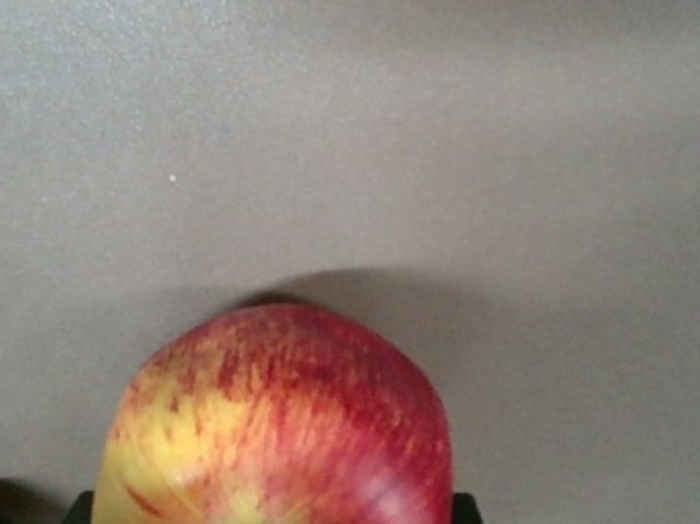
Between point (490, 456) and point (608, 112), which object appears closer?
point (608, 112)

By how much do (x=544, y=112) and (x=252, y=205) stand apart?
6.4 cm

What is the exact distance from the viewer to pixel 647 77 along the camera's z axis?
15.8cm

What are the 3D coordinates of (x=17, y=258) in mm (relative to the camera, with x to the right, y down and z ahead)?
(-77, -1, 182)

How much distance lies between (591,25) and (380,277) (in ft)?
0.219

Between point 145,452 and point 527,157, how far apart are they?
9.4 cm

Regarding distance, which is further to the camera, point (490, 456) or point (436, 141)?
point (490, 456)

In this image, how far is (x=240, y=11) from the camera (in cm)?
16.0

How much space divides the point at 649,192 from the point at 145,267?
0.360 ft

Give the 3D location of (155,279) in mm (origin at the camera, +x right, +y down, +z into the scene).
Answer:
(-44, 4, 181)

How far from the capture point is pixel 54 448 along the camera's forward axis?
19.8cm

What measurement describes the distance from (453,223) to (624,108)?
1.62 inches

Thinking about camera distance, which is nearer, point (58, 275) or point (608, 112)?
point (608, 112)

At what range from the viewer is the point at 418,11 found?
0.157 m

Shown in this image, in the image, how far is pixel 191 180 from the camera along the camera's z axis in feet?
0.566

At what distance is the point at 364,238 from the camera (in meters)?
0.173

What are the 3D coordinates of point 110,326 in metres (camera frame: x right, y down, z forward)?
(-0.056, 0.015, 0.186)

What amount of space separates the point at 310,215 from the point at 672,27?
8.1 centimetres

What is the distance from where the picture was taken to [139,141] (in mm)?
170

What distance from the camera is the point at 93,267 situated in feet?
0.594

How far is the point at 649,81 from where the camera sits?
15.8 cm
